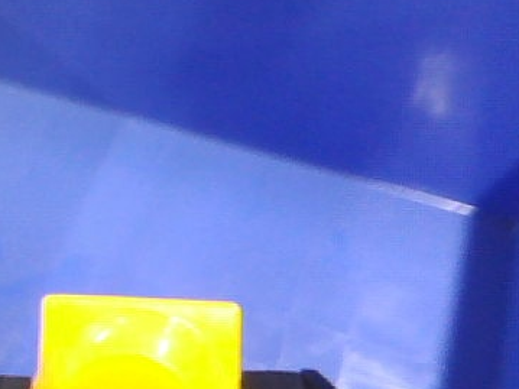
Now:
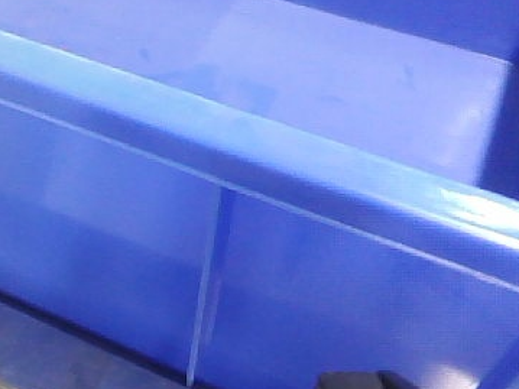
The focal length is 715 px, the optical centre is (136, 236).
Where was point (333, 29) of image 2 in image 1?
[243, 173]
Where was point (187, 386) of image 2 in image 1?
out of view
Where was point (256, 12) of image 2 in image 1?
[143, 153]
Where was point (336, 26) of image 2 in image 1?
[247, 167]
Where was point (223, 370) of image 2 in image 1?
out of view
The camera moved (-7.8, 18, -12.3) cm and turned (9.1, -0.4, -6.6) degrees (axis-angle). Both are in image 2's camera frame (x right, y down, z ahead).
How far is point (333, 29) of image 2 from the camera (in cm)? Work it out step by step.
Match in image 1: (243, 173)
Lens distortion: small
With the camera's turn undone = (243, 173) rotated by (-9.1, 0.4, 6.6) degrees = (248, 300)
Parallax in y = 300 - 29 = 271 px
Pixels from centre = 300 - 236 = 64 px
Depth = (focal length * move down - pixels from centre * move ahead) / parallax = (715 * 18 - 64 * (-12.3)) / 271 = (12870 - (-787.2)) / 271 = 13657.2 / 271 = 50.4 cm
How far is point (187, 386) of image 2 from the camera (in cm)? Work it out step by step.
Match in image 1: out of view, so can't triangulate
Estimated depth: about 31.1 cm
